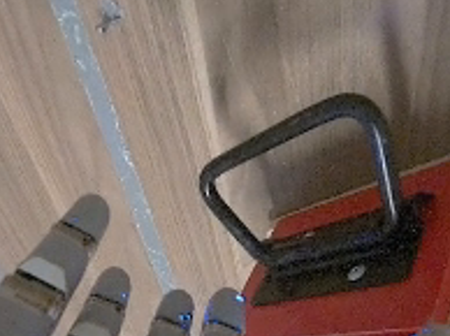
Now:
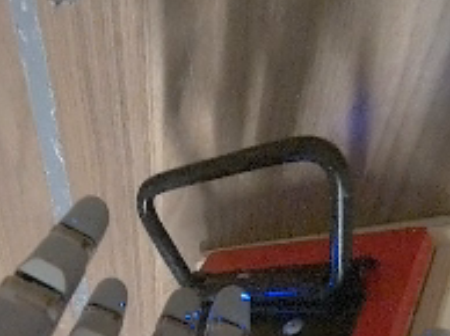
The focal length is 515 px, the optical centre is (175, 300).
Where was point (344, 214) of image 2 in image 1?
[386, 161]
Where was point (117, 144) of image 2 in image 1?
[177, 140]
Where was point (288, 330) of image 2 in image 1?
[352, 276]
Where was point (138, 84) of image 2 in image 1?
[185, 81]
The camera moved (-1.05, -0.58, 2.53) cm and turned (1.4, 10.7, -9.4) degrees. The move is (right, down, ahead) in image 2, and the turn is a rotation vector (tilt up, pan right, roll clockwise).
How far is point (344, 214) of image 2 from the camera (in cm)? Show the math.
Same point in image 1: (386, 161)
Lens distortion: small, but non-square pixels can throw off triangulation
Depth ≈ 18.4 cm
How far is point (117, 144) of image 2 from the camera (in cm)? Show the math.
Same point in image 1: (177, 140)
Lens distortion: small, but non-square pixels can throw off triangulation
Depth ≈ 29.0 cm
